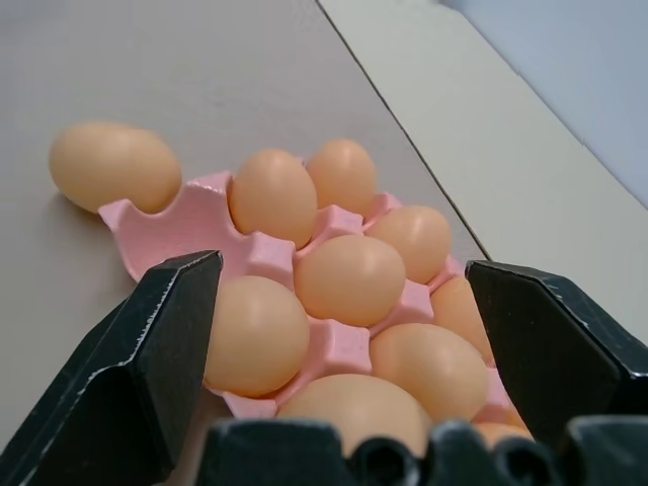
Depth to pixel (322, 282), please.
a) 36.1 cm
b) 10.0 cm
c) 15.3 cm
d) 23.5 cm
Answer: c
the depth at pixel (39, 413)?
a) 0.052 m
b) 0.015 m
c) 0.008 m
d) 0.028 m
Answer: a
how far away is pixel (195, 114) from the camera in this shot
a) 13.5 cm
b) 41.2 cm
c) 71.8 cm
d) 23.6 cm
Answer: d
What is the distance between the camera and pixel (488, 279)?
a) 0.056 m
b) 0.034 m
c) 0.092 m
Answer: c
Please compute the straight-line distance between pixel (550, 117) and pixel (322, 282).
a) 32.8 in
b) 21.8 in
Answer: b
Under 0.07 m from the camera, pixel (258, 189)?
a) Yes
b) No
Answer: b
